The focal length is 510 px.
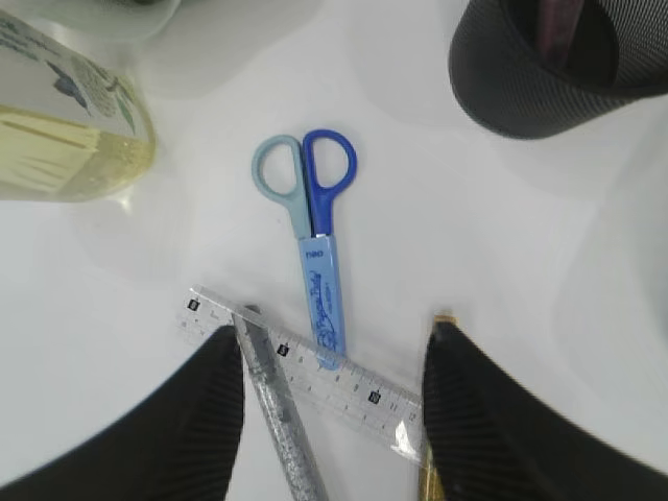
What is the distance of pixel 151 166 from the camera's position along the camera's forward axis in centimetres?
27.2

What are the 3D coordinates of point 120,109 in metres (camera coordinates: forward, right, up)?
(0.239, -0.100, 0.056)

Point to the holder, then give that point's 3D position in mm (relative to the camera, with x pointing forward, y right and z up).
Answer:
(542, 85), at (179, 72, 51)

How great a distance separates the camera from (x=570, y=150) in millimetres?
253

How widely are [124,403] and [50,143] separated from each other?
0.153 metres

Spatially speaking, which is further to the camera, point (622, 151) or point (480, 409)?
point (622, 151)

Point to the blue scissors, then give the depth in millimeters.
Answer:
(314, 231), 261 millimeters

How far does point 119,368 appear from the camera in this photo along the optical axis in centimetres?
27.4

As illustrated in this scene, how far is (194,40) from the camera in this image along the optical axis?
270 mm

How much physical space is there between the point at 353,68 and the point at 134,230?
14.3 cm

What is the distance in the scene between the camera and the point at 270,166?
10.49 inches

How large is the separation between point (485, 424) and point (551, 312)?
196 millimetres

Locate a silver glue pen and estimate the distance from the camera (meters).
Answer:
(278, 418), 0.260 meters

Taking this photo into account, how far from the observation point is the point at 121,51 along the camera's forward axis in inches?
10.73

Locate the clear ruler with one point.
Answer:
[344, 383]

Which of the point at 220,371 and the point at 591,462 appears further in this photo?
the point at 220,371

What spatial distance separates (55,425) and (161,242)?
0.115 meters

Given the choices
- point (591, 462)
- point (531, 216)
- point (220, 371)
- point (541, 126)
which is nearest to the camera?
point (591, 462)

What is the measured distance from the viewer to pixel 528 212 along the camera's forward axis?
0.256 meters

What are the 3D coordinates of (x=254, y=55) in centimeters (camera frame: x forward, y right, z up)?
(26.7, -4.3, 9.1)

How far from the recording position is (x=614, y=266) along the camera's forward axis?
0.828 feet
